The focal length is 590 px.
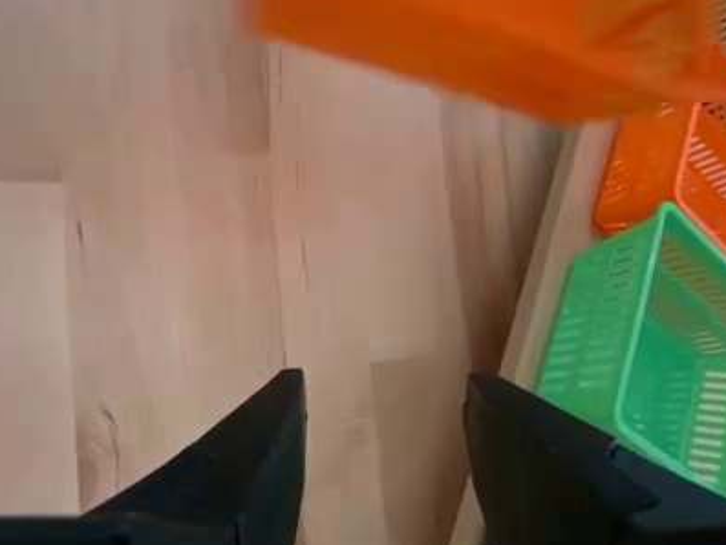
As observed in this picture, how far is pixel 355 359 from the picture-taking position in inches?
11.68

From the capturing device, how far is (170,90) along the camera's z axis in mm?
265

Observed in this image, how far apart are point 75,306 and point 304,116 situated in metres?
0.144

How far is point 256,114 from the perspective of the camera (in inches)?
11.31

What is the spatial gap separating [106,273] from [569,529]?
21.4 cm

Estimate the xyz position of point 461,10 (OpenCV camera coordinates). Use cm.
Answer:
(2.6, -7.0, 16.2)

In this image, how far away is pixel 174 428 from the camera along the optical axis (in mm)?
243

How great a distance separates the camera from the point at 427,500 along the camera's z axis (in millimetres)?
307

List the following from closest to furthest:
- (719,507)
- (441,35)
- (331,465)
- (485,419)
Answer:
(719,507) < (485,419) < (441,35) < (331,465)

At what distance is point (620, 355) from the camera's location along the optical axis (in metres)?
0.252

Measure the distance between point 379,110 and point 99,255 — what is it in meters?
0.169

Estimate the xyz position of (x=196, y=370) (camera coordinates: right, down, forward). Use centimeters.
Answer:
(-7.2, 4.2, 25.2)

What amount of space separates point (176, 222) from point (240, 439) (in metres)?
0.198

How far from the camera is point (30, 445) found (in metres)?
0.213

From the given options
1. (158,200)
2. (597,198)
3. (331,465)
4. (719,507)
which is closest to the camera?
(719,507)

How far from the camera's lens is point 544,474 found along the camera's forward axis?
75 mm

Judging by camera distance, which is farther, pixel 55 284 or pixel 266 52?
pixel 266 52

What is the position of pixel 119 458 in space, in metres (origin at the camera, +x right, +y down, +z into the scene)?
(-0.096, 0.074, 0.229)

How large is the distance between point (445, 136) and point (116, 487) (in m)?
0.253

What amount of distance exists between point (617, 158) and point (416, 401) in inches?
7.18

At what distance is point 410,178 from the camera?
0.334 metres

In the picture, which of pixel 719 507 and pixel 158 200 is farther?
pixel 158 200

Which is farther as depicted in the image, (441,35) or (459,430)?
(459,430)
